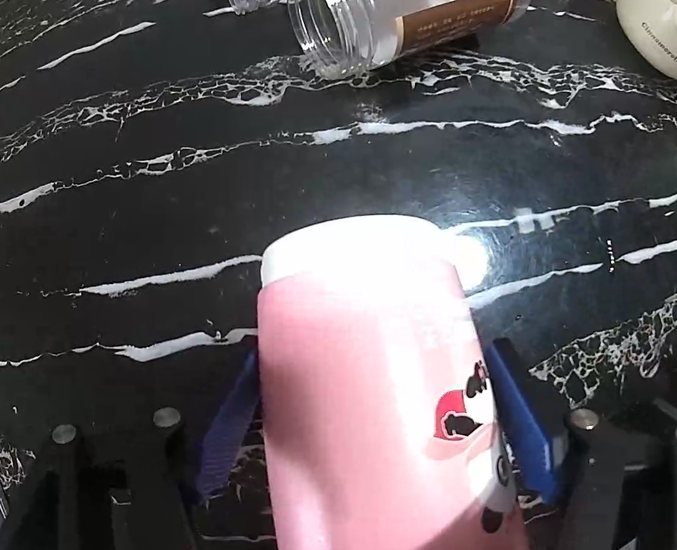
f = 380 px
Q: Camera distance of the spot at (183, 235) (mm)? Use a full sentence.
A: Seen from the camera, the spot at (183, 235) lies at a depth of 158 millimeters.
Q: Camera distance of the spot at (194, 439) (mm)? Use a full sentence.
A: Seen from the camera, the spot at (194, 439) lies at a depth of 78 millimeters.
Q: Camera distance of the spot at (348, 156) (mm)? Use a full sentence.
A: Seen from the camera, the spot at (348, 156) lies at a depth of 167 millimeters.
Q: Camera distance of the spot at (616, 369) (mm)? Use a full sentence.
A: Seen from the camera, the spot at (616, 369) lies at a depth of 156 millimeters.
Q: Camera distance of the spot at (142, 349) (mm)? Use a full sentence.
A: Seen from the camera, the spot at (142, 349) lies at a depth of 149 millimeters.
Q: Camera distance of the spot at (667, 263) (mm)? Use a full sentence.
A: Seen from the camera, the spot at (667, 263) lies at a depth of 166 millimeters.
